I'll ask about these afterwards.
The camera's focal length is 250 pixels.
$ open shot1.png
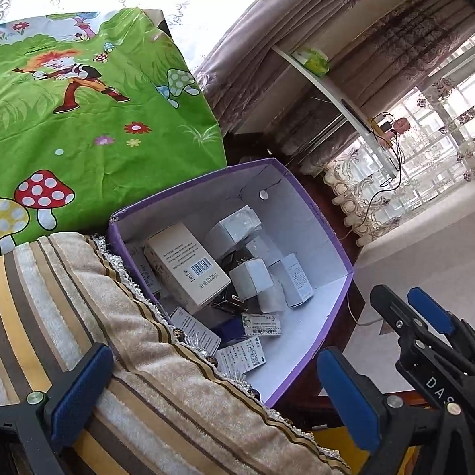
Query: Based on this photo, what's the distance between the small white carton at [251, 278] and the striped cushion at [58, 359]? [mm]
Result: 245 mm
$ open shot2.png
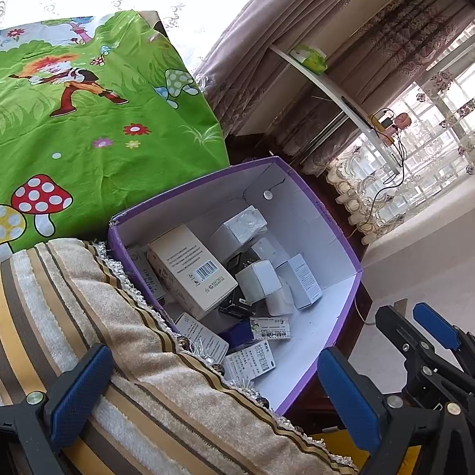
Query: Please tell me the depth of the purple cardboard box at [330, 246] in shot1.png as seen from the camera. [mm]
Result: 391 mm
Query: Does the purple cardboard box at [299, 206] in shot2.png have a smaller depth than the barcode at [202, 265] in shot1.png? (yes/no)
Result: No
